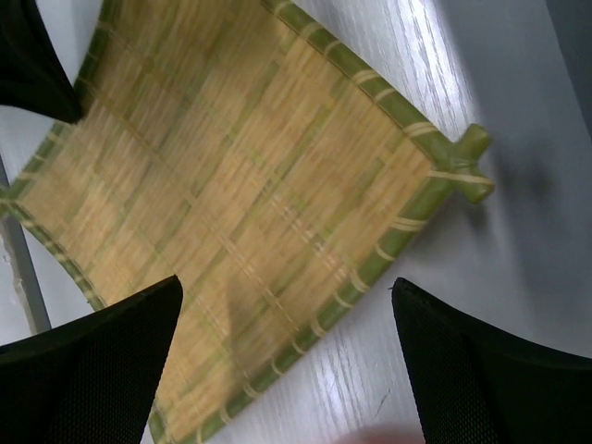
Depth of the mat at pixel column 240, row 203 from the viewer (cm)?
18.1 cm.
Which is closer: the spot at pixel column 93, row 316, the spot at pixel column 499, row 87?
The spot at pixel column 93, row 316.
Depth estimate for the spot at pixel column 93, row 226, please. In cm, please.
23.3 cm.
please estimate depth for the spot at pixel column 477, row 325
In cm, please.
8.3 cm.
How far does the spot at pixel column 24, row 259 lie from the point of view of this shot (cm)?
27.7 cm.
